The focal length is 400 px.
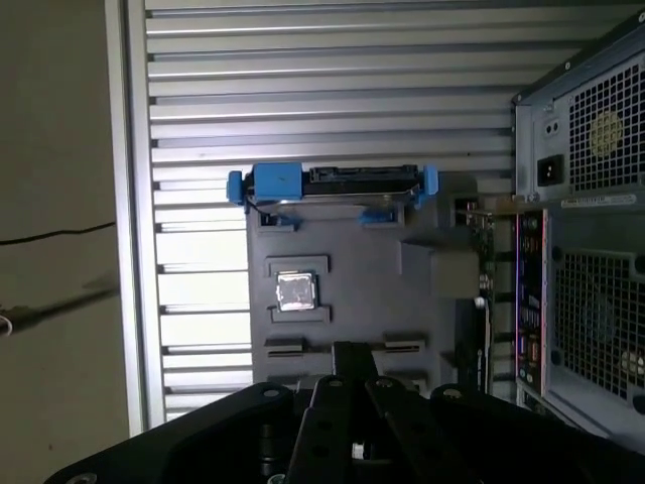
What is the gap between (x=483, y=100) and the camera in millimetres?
372

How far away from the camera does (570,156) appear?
31.0cm

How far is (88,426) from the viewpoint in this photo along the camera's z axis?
118.8 centimetres

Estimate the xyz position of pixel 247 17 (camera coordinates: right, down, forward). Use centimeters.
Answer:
(-7.1, -21.3, 36.7)

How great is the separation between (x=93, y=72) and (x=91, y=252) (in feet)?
1.743

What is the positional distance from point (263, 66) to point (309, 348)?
10.52 inches

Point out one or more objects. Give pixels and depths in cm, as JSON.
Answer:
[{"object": "grey parts holder", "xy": [353, 267], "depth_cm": 37.1}, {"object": "square silver processor chip", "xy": [295, 290], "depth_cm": 36.0}, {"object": "blue bracket", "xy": [278, 182], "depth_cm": 21.7}]

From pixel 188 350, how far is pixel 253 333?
0.219ft

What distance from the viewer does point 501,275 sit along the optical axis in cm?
38.1

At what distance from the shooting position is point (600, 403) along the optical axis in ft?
0.862

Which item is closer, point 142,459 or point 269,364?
point 142,459

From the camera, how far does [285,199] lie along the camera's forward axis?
0.217 meters

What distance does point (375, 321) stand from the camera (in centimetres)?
37.3

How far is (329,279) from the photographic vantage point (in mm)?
371

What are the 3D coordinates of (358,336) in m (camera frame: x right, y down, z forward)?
(0.033, 0.084, 0.374)

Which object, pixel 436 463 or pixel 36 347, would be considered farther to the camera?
pixel 36 347

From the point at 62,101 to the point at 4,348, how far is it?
759 millimetres

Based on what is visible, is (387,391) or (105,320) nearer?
(387,391)
